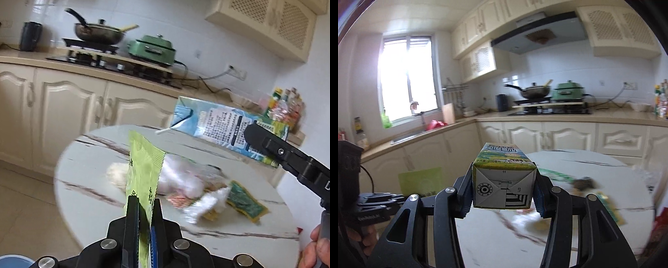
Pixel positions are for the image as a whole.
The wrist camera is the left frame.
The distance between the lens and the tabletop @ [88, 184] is 396 millimetres.
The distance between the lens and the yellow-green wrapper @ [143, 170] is 120 millimetres.
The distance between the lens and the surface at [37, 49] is 1388 millimetres.
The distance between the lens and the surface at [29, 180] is 1255 millimetres.
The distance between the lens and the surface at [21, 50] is 1269 millimetres.
